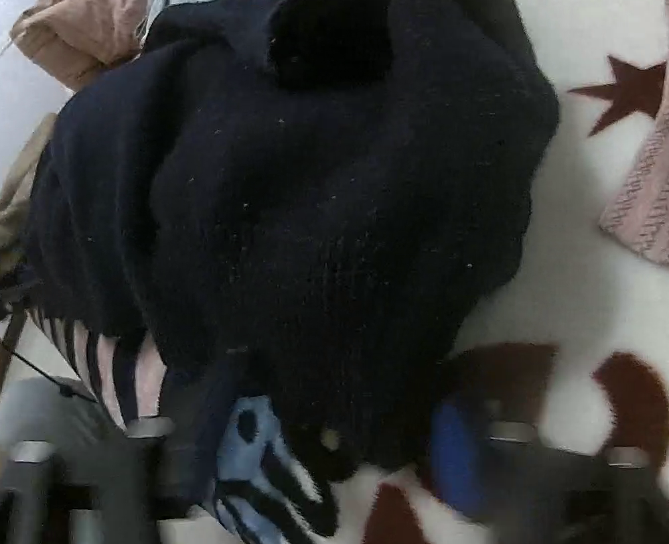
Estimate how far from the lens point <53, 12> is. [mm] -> 535 millimetres
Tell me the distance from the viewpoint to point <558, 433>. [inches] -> 3.6 inches
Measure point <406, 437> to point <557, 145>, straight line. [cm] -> 11.2 centimetres
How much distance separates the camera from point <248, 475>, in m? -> 0.148 metres
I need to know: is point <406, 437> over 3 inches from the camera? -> yes
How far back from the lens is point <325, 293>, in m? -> 0.090 metres
